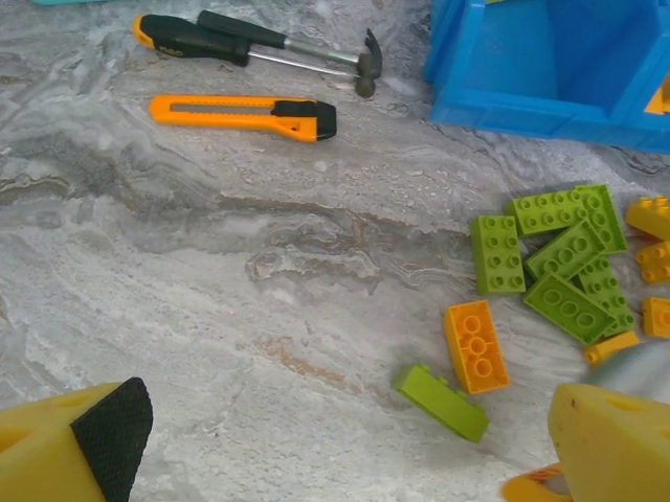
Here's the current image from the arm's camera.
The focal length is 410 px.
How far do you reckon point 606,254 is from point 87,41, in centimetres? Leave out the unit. 49.5
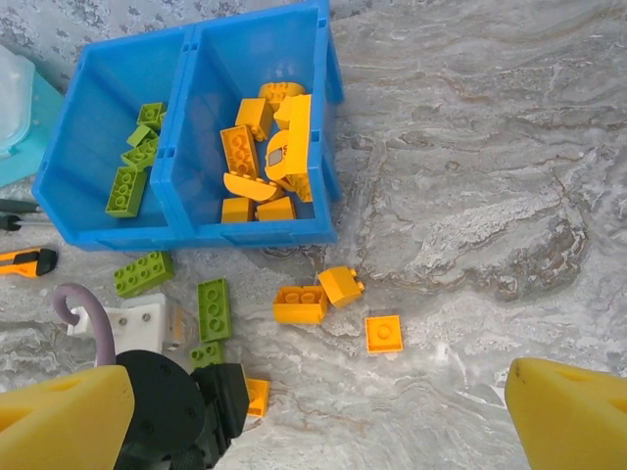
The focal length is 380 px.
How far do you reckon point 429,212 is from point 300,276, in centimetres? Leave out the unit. 15.1
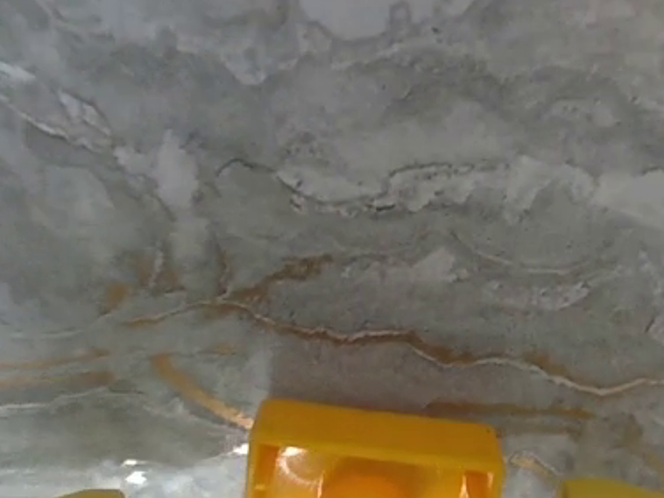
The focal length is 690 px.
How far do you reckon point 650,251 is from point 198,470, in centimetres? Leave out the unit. 7.1
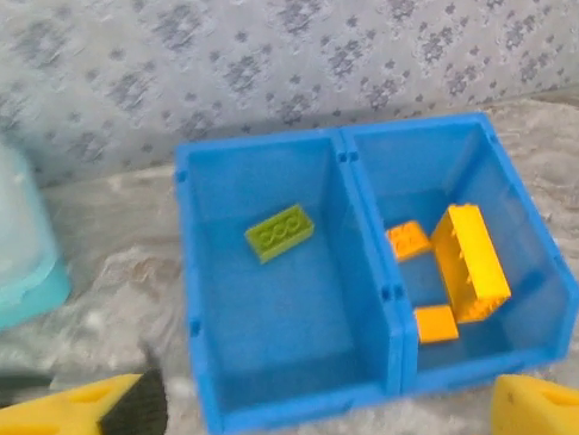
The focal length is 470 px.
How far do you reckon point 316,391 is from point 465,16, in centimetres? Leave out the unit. 43.3
